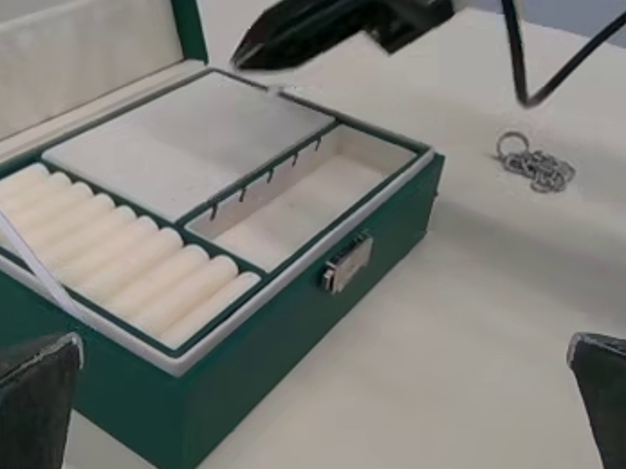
Q: From where the camera is, is the spot at pixel <516, 193> the more distant one compared to the tray at <161, 208>? Return JSON.
A: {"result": true}
Q: Which is closer to the camera if you compare the spot at pixel <76, 62> and the spot at pixel <159, 350>? Return JSON.
A: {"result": "spot at pixel <159, 350>"}
Q: Which is nearest the camera out of the spot at pixel <430, 419> and the spot at pixel <320, 197>? Return JSON.
A: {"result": "spot at pixel <430, 419>"}
Q: What's the distance between the tray at <161, 208> and the spot at pixel <430, 419> in cm? Return JSON.
A: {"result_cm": 16.3}
